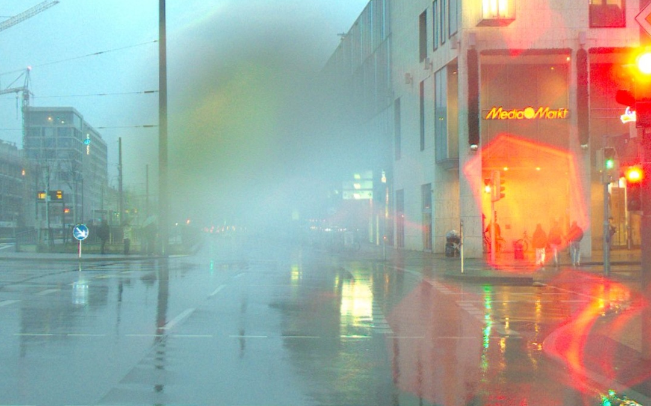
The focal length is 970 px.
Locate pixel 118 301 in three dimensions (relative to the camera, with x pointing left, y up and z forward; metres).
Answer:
(8.41, -3.83, 39.10)

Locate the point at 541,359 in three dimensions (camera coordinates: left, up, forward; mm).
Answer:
(-2475, -1715, 11247)

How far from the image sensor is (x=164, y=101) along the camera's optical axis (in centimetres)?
4541

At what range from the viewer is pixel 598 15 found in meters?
11.1

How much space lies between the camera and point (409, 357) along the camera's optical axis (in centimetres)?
5659

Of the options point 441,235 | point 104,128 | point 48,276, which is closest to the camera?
point 48,276

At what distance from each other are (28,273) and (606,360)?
1224 inches

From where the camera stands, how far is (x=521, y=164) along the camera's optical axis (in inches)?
1947

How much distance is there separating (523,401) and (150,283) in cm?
3687

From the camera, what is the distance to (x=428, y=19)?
53.0 metres

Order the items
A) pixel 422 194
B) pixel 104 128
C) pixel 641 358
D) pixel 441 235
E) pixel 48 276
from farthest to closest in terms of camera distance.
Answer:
1. pixel 422 194
2. pixel 441 235
3. pixel 104 128
4. pixel 48 276
5. pixel 641 358

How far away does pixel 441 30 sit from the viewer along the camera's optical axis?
1979 inches

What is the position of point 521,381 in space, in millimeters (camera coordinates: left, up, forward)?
(-1886, -1644, 9430)

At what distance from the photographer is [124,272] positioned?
127 ft

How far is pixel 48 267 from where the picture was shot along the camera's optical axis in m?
38.3

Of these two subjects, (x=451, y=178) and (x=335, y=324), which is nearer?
(x=451, y=178)

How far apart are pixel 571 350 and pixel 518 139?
3826cm

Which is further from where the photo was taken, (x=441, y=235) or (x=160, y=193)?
(x=441, y=235)

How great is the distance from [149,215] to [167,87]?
8.73m

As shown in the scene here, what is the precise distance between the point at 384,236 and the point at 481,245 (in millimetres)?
12063

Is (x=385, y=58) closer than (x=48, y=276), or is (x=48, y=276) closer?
(x=48, y=276)

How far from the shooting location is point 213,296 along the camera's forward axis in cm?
1902

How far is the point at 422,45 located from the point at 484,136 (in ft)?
27.2
